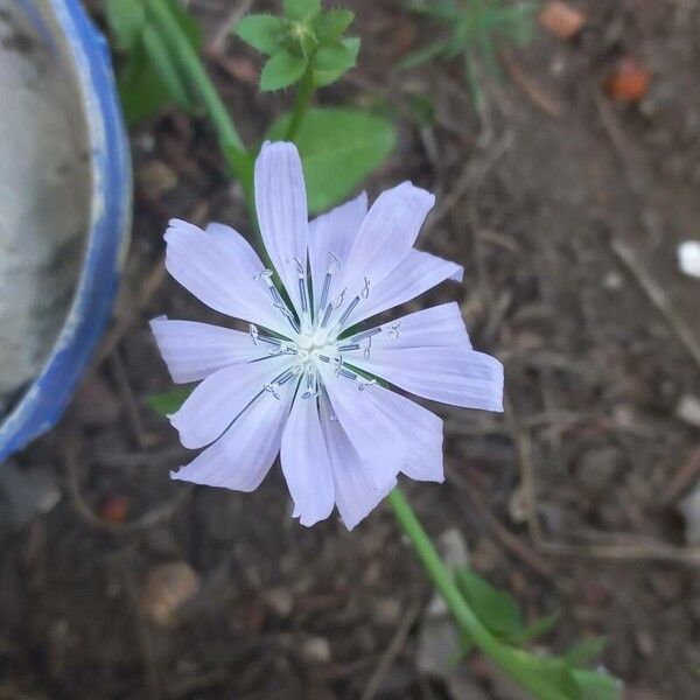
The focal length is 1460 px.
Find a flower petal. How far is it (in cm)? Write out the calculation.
Location: (282, 210)
Endpoints: (275, 142), (298, 309)
Apparent span = sqrt((298 - 275)^2 + (309 - 142)^2) = 169 px
Real span ≈ 1.6 cm
Distance = focal length * real span / apparent span = 1460 * 1.6 / 169 = 13.8 cm
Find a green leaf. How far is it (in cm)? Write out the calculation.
Location: (337, 151)
Endpoints: (303, 169), (390, 124)
Apparent span = sqrt((390 - 303)^2 + (169 - 124)^2) = 98 px
Real span ≈ 1.2 cm
Distance = focal length * real span / apparent span = 1460 * 1.2 / 98 = 17.9 cm
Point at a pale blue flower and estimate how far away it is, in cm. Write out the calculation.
Location: (320, 349)
Endpoints: (271, 146), (358, 520)
Apparent span = sqrt((358 - 271)^2 + (520 - 146)^2) = 384 px
Real span ≈ 3.8 cm
Distance = focal length * real span / apparent span = 1460 * 3.8 / 384 = 14.4 cm
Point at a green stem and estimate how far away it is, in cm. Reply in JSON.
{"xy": [301, 103], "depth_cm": 15.2}
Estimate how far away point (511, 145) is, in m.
0.210
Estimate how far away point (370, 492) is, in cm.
13.8
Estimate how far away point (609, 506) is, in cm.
20.3
